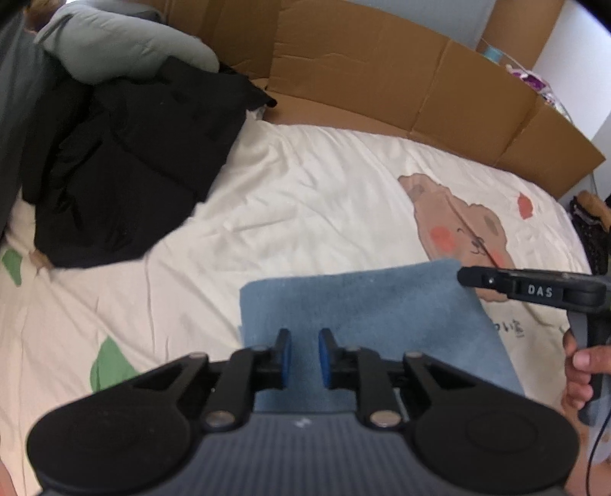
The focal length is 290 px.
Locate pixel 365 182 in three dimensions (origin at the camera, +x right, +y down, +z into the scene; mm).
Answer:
(81, -110, 337)

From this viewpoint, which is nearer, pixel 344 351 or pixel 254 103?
pixel 344 351

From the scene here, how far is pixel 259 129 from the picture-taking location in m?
0.33

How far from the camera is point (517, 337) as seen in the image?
0.27 meters

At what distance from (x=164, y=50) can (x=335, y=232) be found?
0.29 meters

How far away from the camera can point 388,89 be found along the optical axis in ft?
1.39

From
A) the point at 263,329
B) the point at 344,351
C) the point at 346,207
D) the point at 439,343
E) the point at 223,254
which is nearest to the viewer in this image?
the point at 344,351

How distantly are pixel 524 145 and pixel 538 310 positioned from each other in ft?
1.10

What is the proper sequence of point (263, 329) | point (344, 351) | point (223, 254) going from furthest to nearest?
point (223, 254), point (263, 329), point (344, 351)

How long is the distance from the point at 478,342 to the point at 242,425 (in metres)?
0.25

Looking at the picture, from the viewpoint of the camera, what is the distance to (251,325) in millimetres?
177

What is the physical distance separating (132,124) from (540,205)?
2.256 feet

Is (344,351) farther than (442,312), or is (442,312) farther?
(442,312)

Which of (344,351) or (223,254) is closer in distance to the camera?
(344,351)

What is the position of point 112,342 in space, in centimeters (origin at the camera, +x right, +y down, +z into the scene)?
(-15.2, 5.8, 18.6)

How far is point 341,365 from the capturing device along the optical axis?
0.10 metres

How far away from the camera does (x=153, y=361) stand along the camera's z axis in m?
0.19

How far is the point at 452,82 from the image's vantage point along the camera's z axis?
36.6 cm

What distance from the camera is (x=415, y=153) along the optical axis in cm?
39.7

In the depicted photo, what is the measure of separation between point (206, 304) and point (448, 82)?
1.690ft

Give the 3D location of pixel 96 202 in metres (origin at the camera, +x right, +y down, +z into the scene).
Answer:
(-0.201, -0.067, 0.219)

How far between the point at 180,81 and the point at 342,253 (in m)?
0.26

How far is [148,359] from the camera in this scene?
0.623ft
